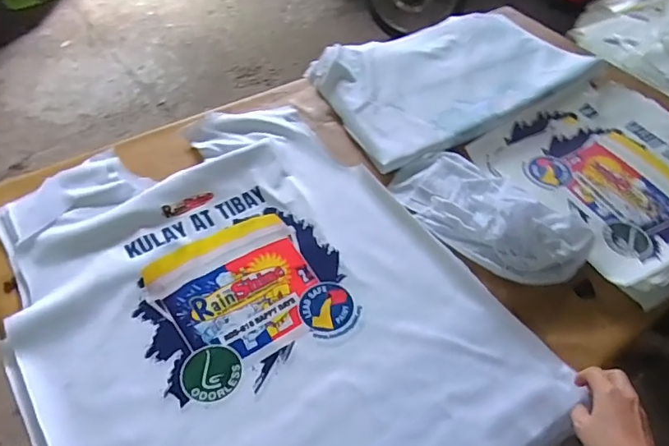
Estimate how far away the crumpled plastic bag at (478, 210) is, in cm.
76.4
